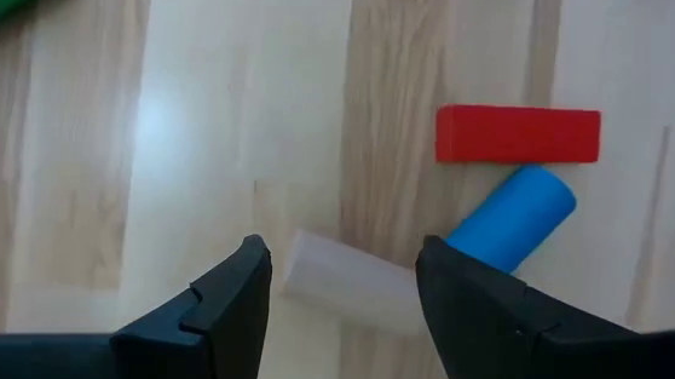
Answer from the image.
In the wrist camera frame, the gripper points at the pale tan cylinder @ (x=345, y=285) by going down.
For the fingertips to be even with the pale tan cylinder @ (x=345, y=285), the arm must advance 5.2cm.
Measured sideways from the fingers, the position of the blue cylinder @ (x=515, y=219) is 8.0cm right.
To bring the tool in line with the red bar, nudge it right.
